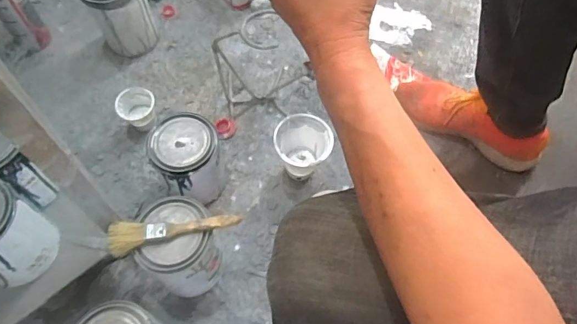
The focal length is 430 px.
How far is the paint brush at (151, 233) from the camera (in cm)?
55.4
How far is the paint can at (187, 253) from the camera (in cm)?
62.4
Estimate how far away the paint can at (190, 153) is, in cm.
69.7
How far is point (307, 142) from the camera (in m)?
0.682
